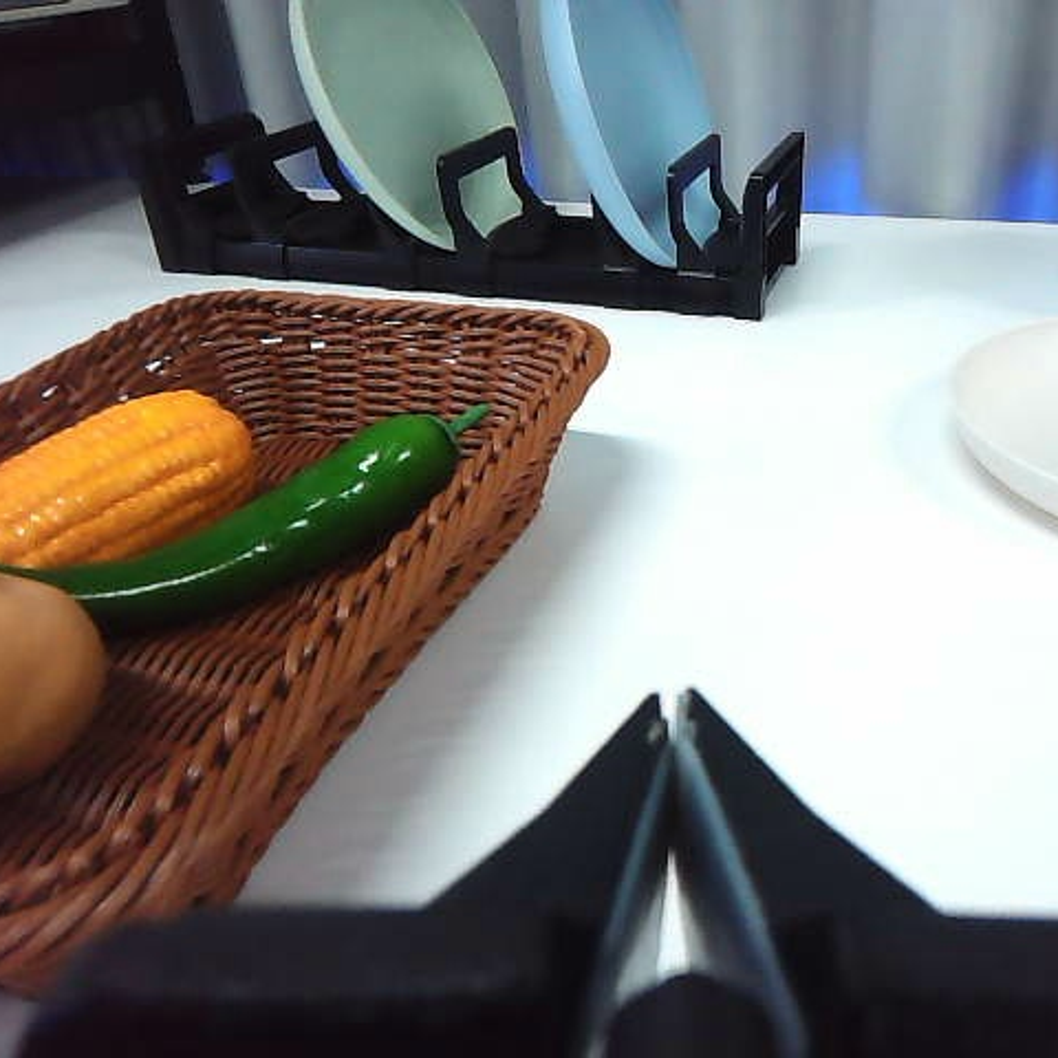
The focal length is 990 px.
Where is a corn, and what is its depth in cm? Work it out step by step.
Pixel: (104, 477)
Opposite edges: (74, 427), (129, 557)
Size in the image = √((129 − 74)² + (557 − 427)²) = 141 px
Actual size ≈ 4.4 cm
Depth = focal length × actual size ÷ size in the image = 990 × 4.4 ÷ 141 = 30.9 cm
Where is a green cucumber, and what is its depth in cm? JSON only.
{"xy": [285, 527], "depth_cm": 31.0}
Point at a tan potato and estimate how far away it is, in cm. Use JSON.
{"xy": [16, 673], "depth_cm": 22.6}
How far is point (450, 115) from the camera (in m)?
0.645
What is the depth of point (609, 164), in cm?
50.0
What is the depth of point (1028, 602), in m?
0.331
